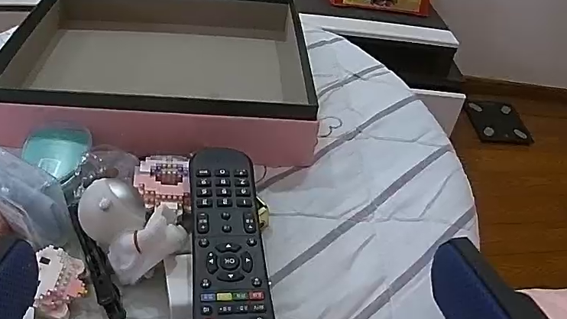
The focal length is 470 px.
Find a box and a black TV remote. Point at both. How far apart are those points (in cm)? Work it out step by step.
Box: pixel (162, 66), depth: about 48.4 cm
Black TV remote: pixel (234, 314), depth: about 24.0 cm
Difference in the image plane: about 17.2 cm
Depth difference = 48.4 - 24.0 = 24.4 cm
Total distance = sqrt(difference in the image plane^2 + depth difference^2) = sqrt(17.2^2 + 24.4^2) = 29.9 cm
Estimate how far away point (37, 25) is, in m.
0.470
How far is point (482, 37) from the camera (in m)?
1.685
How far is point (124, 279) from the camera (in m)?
0.268
